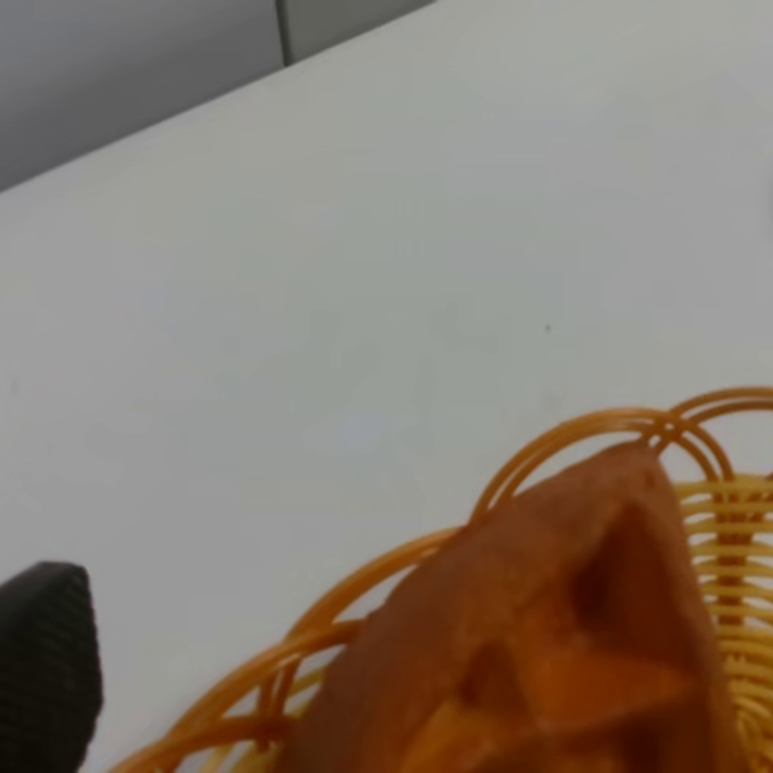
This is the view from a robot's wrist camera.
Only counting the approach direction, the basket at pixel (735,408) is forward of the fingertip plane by 4.8 inches.
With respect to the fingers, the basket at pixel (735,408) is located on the right.
